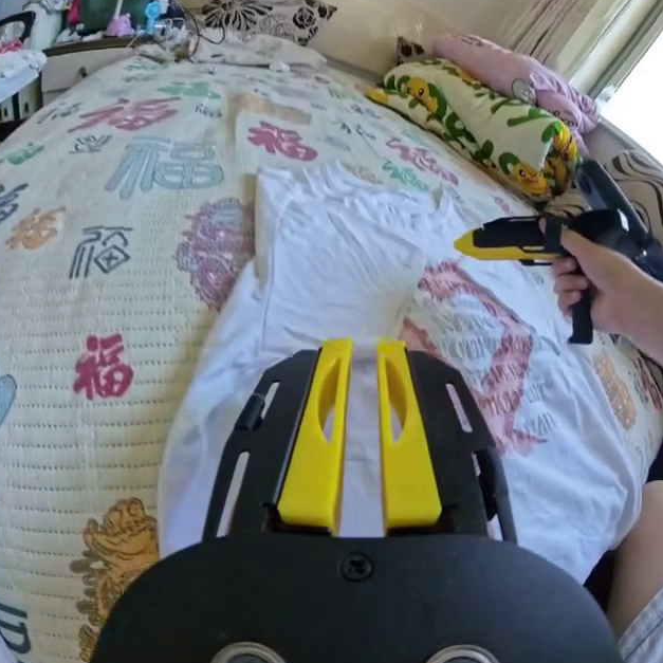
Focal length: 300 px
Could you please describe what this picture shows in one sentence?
A white T-shirt with a reddish print lies spread out on a patterned bed cover, with a black and yellow gripper in the foreground and a hand holding a similar one at the right.
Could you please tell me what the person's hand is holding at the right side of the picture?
It is a black and yellow hand-held gripper.
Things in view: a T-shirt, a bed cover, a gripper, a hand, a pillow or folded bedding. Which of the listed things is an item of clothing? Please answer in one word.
T-shirt
Which of these is closer to the viewer: the point at (339, 181) or the folded duck-print quilt near (477, 117)?
The point at (339, 181).
